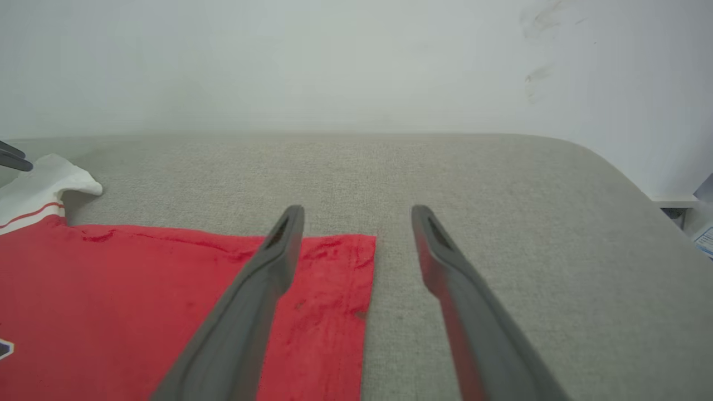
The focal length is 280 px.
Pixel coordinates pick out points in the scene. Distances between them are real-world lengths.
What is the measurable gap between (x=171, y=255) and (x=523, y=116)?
602 mm

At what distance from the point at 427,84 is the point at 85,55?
66.5 centimetres

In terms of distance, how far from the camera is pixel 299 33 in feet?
1.52

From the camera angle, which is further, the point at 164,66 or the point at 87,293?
the point at 164,66

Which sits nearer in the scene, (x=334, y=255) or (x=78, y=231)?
(x=334, y=255)

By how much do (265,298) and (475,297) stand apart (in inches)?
2.15

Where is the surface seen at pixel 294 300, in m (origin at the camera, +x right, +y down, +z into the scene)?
(-0.039, 0.067, 0.177)

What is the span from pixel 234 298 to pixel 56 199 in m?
0.31

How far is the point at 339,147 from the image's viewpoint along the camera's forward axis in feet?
1.11

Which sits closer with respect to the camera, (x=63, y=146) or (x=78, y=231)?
(x=78, y=231)

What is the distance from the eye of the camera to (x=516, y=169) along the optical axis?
0.960 ft

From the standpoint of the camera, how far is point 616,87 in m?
0.48

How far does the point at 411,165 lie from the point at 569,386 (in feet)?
0.72

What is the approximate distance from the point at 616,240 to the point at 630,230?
0.085 feet

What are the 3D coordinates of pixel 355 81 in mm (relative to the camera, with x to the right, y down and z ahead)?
(0, -218, 508)

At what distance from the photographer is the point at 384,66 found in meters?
0.49

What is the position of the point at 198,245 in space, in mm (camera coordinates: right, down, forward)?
(-124, 38, 214)

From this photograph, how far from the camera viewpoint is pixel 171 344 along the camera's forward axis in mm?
159

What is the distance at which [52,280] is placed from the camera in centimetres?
19.3

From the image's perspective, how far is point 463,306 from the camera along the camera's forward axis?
68 millimetres

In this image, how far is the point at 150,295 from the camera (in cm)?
18.3

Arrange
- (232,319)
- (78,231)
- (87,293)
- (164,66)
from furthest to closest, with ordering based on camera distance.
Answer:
(164,66)
(78,231)
(87,293)
(232,319)

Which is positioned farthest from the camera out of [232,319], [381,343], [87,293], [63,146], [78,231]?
[63,146]
